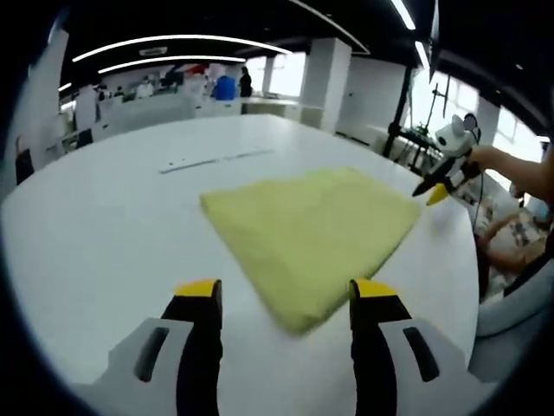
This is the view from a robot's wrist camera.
Query: How far back from the lens is the surface at column 322, row 100 in centimetres? A rough figure will do. Say it as you would aloud.
Result: three hundred seventy-four centimetres
Query: Quick sanity check: the surface at column 184, row 231 more than 40 centimetres out from the camera? Write 1 for yes and 0 for no.
Result: 0
Query: How far does the surface at column 322, row 100 sit from the surface at column 184, row 231 in centimetres? A rough figure will do. Say it as you would aloud.
Result: four hundred forty centimetres
Query: Need the closer of the surface at column 278, row 302 and the surface at column 401, row 224 to the camera.
Result: the surface at column 278, row 302
Query: Tell me the distance between the camera and the surface at column 376, row 291. Give it in centimetres. A rough figure will do. Say it as you would aloud.
Result: nine centimetres
Query: Measure the surface at column 231, row 99 to the surface at column 376, row 291, straight line. Give it in centimetres. A rough figure will do. Say it as you would aloud.
Result: two hundred seventy-three centimetres
Query: Say the depth of the surface at column 319, row 63. Give it in centimetres. A rough figure will do. Say it as you would aloud.
Result: three hundred forty-one centimetres
Query: Quick one: depth of the surface at column 231, row 99 in centimetres? A rough figure will do. Say it as you would aloud.
Result: two hundred twenty-two centimetres
